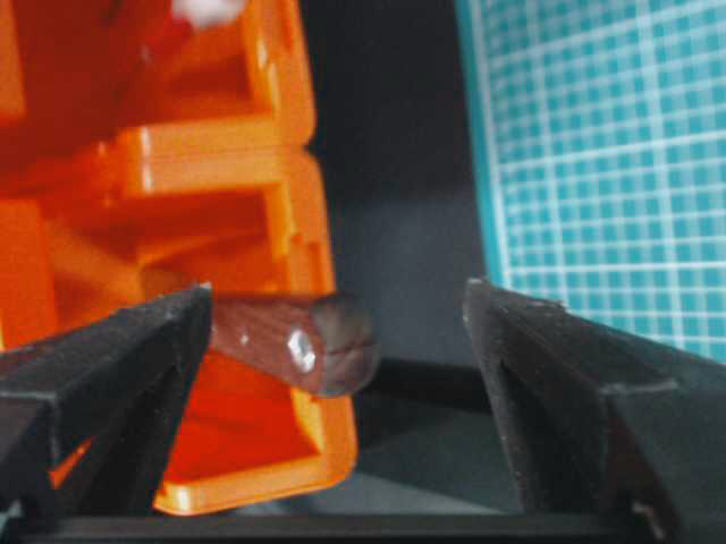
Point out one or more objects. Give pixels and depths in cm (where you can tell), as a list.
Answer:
- container rack (226, 203)
- scraper (283, 340): 19.0 cm

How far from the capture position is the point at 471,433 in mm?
378

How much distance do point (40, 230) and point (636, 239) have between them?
237 mm

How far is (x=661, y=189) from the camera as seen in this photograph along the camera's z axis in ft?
0.98

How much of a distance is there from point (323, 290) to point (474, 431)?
0.18 meters

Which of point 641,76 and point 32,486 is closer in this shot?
point 32,486

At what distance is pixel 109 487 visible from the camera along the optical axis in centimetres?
11.8

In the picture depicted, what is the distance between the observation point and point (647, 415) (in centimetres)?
8.1

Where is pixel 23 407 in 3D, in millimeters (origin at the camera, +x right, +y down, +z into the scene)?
(-37, 16, 81)

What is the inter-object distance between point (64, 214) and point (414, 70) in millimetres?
208

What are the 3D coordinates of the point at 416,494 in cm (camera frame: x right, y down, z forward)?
(3.8, 13.0, 41.2)

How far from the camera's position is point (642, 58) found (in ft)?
0.98

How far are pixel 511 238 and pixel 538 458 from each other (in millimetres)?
240

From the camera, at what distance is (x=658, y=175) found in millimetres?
300

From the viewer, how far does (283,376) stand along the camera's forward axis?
0.20m

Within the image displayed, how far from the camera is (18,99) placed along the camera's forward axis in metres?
0.19

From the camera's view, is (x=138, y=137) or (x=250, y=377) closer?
(x=138, y=137)

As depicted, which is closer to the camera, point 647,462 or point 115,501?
point 647,462
